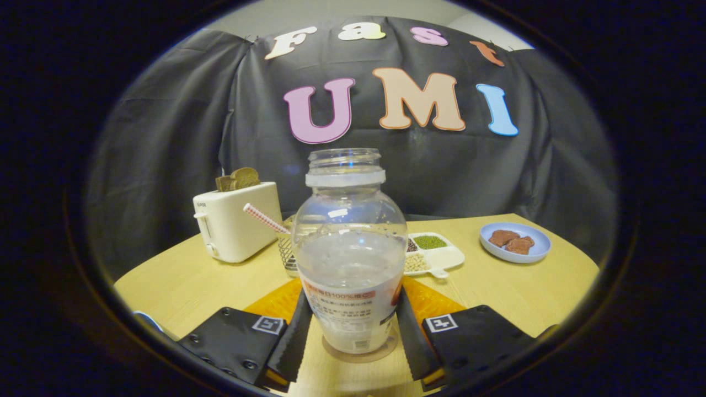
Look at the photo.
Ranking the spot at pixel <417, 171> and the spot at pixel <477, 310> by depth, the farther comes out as the spot at pixel <417, 171>.
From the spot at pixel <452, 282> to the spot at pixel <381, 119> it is 57.9 centimetres.
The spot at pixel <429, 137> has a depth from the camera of 54.5 centimetres.
